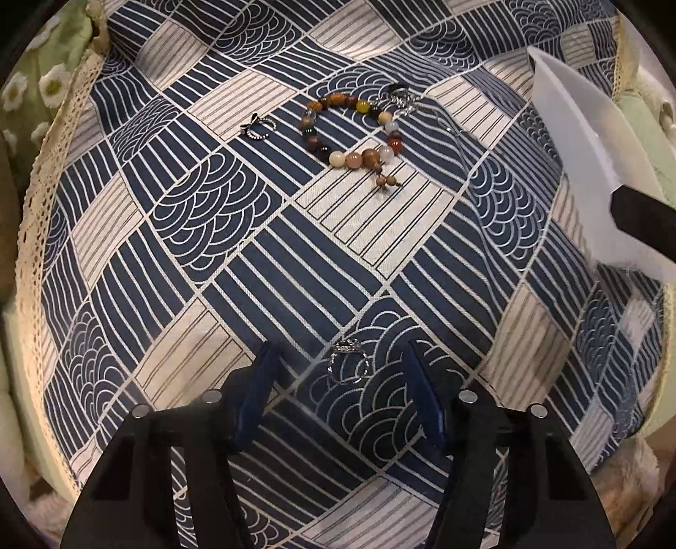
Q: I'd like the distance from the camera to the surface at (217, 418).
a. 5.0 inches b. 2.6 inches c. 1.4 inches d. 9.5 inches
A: b
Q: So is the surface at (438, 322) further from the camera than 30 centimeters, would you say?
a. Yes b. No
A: b
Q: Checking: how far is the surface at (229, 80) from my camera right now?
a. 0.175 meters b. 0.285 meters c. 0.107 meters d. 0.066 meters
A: a
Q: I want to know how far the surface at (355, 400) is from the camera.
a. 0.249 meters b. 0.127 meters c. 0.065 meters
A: b
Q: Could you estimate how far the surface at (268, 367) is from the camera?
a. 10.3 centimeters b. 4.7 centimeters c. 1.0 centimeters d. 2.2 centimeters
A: a
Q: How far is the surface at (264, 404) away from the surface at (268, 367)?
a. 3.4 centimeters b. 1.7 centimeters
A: b
